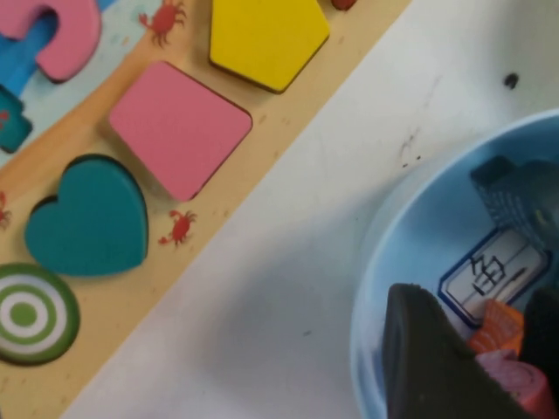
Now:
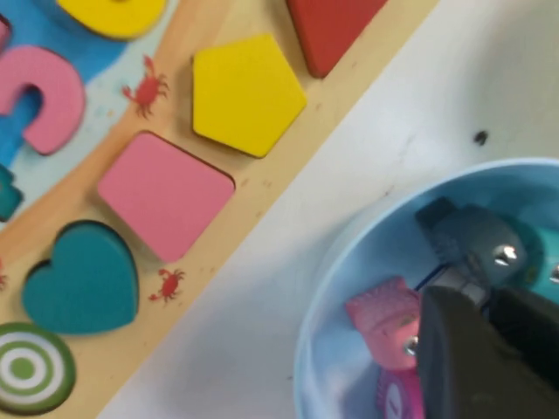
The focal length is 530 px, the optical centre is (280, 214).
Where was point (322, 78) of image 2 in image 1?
[346, 10]
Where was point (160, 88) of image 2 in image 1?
[177, 16]
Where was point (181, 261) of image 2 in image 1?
[193, 201]
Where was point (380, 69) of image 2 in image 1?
[407, 4]
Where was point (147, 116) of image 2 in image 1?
[163, 45]
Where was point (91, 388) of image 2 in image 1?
[95, 338]
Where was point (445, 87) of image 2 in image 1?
[474, 26]
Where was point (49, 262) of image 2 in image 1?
[55, 198]
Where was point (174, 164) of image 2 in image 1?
[189, 95]
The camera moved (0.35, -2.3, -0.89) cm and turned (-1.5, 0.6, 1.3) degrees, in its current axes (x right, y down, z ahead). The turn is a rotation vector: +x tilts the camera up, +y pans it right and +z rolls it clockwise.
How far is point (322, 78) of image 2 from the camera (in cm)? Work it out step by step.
In image 1: (346, 10)
Lens distortion: small
With the camera's turn undone = (346, 10) rotated by (1.5, -0.6, -1.3) degrees = (336, -7)
Parallax in y = -7 - 78 = -85 px
Pixels from centre = -7 - 214 = -221 px
Depth = (focal length * move down - pixels from centre * move ahead) / parallax = (530 * (-2.3) - (-221) * (-0.89)) / (-85) = (-1219 - 196.69) / (-85) = -1415.69 / (-85) = 16.7 cm
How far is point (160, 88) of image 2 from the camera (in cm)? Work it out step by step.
In image 1: (177, 16)
Lens distortion: small
With the camera's turn undone = (177, 16) rotated by (1.5, -0.6, -1.3) degrees = (165, 2)
Parallax in y = 2 - 88 = -86 px
Pixels from centre = 2 - 214 = -212 px
Depth = (focal length * move down - pixels from centre * move ahead) / parallax = (530 * (-2.3) - (-212) * (-0.89)) / (-86) = (-1219 - 188.68) / (-86) = -1407.68 / (-86) = 16.4 cm
